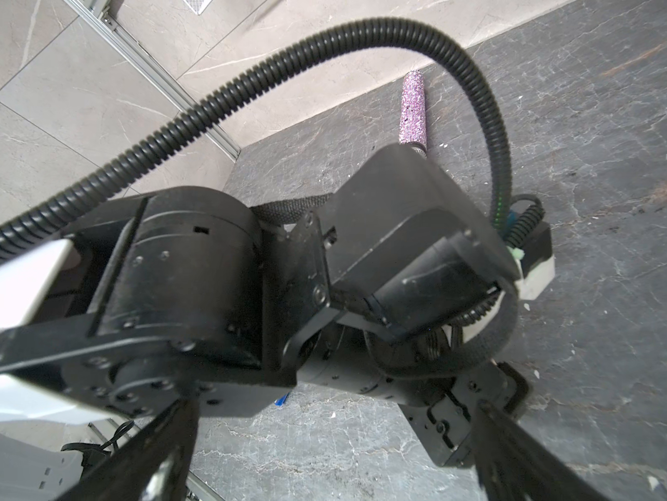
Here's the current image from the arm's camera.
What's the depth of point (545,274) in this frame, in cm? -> 18.2
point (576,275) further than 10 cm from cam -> yep
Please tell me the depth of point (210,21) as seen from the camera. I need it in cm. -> 62.8
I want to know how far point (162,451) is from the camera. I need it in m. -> 0.071
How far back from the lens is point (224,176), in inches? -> 36.2
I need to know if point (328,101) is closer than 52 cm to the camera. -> nope
